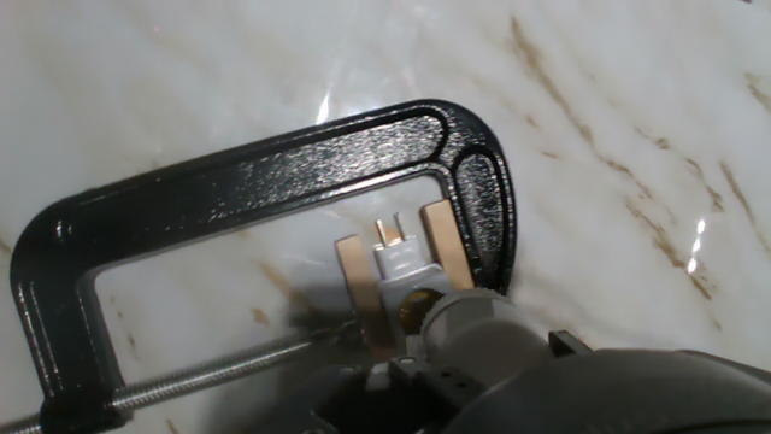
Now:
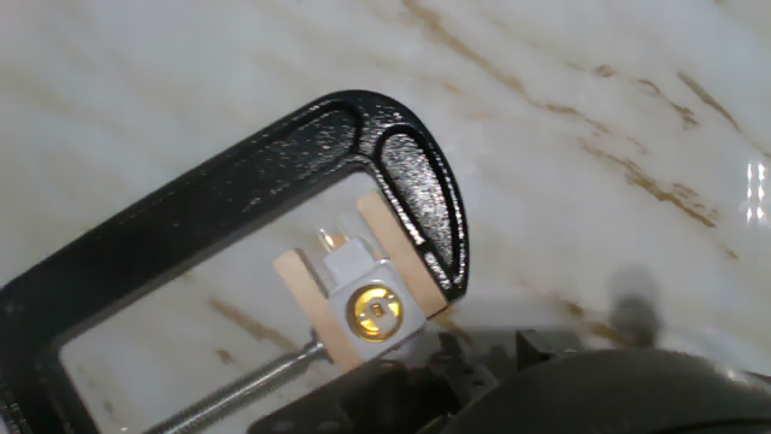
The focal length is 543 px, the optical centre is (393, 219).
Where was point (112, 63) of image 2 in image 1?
out of view
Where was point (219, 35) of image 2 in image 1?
out of view
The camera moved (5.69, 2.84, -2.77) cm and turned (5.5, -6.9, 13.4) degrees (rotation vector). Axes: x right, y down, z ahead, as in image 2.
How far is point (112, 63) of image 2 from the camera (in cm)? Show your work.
Same point in image 1: out of view, so can't triangulate
Estimated depth ≈ 38.1 cm
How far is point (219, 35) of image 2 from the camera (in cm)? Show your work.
Same point in image 1: out of view, so can't triangulate
Estimated depth ≈ 38.1 cm
